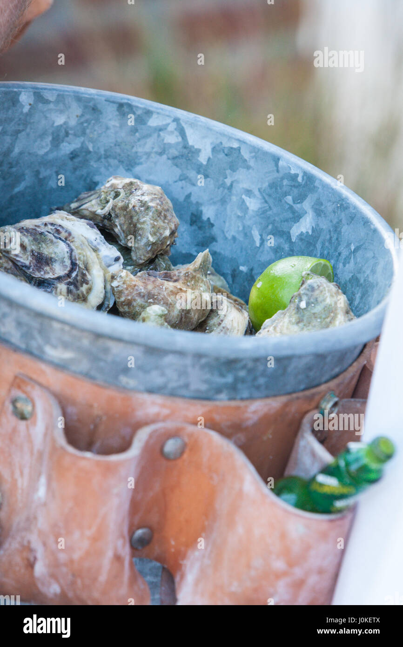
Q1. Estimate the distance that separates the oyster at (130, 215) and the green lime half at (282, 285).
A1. about 13.2 cm

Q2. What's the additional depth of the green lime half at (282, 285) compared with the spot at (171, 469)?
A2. about 12.1 cm

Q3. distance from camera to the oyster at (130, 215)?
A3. about 63.1 cm

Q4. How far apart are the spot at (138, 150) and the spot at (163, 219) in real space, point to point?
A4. about 8.6 cm

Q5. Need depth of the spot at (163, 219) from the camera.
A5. about 62.7 cm

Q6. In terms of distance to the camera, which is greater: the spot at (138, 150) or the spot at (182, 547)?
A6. the spot at (138, 150)

